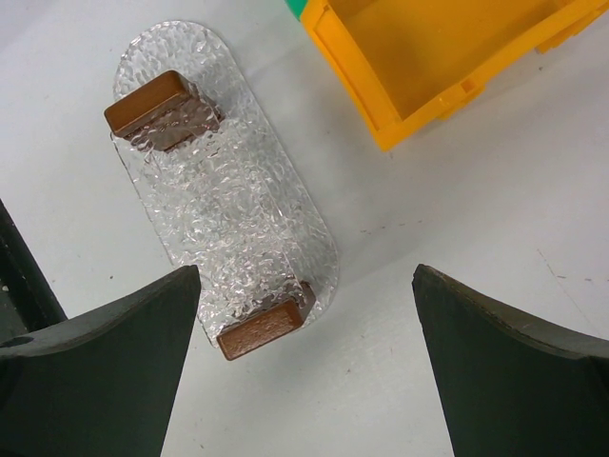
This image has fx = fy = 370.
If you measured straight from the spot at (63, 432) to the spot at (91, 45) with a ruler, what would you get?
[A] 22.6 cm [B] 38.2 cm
B

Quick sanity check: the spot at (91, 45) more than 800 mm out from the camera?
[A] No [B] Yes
A

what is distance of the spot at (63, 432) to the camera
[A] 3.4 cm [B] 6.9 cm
B

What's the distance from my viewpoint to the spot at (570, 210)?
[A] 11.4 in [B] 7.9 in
A

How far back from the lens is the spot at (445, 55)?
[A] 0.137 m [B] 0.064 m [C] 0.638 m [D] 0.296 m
D

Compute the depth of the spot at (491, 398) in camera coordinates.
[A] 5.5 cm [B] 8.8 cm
B

